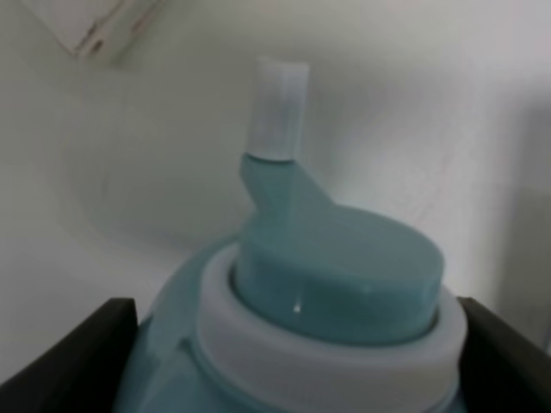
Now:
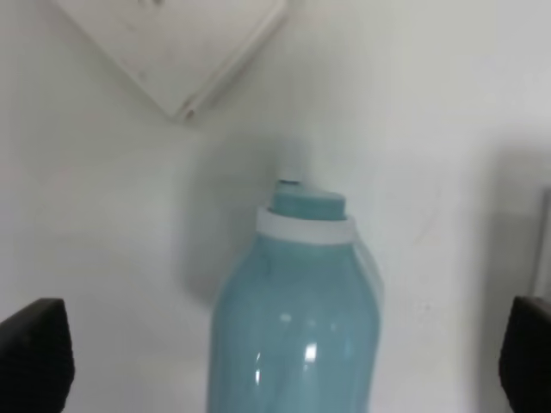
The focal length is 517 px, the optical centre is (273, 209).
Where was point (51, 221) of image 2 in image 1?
out of view
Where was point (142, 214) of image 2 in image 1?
[51, 183]
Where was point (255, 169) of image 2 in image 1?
[202, 125]
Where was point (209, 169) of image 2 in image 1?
[140, 125]
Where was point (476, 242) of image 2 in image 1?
[496, 231]
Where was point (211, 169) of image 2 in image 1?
[142, 125]
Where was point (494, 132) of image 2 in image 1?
[534, 82]
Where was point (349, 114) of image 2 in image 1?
[333, 52]
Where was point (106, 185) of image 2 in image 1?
[0, 142]
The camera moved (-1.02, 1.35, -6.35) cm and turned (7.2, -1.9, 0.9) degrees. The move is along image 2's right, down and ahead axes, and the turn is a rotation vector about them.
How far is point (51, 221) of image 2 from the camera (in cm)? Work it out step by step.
Same point in image 1: out of view, so can't triangulate
Depth: about 26.4 cm
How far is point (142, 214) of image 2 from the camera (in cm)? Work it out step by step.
Same point in image 1: (51, 183)
Lens distortion: small
With the camera's turn undone = (51, 183) rotated by (-7.2, 1.9, -0.9) degrees = (71, 251)
Parallax in x = 71 - 142 = -71 px
Pixels from centre = 71 - 273 = -202 px
Depth = (focal length * move right - pixels from centre * move ahead) / parallax = (517 * (-1.02) - (-202) * (-6.35)) / (-71) = (-527.34 - 1282.7) / (-71) = -1810.04 / (-71) = 25.5 cm
